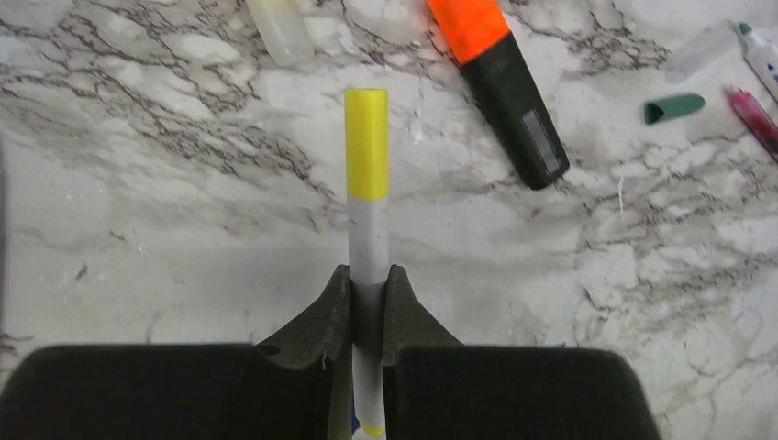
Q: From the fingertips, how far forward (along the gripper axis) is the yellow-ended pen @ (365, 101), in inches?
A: 0.4 inches
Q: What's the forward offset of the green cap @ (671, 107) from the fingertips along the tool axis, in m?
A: 0.102 metres
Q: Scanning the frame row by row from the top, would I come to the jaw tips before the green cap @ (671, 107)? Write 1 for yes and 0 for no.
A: 0
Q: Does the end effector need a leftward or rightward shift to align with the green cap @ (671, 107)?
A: right
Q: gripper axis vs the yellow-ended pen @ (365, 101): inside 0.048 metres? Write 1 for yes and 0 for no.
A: 0
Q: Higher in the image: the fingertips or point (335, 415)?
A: the fingertips
